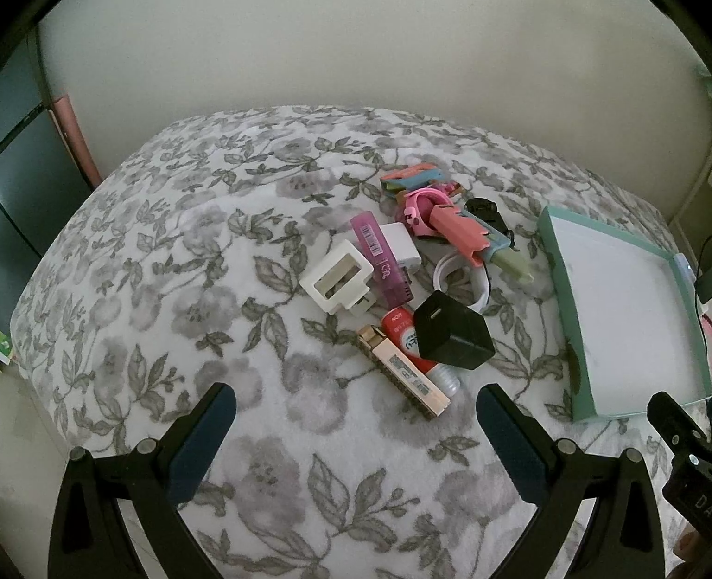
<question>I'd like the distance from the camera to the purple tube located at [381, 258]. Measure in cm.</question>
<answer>22.1 centimetres</answer>
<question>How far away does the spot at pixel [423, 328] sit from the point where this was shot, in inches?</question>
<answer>7.6 inches</answer>
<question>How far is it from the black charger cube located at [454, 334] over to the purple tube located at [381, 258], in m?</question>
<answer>0.084 metres</answer>
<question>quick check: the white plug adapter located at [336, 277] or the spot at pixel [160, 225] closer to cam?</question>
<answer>the white plug adapter located at [336, 277]</answer>
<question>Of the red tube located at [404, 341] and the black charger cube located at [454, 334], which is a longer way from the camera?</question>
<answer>the red tube</answer>
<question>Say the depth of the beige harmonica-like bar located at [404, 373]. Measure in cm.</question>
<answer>18.6 centimetres</answer>
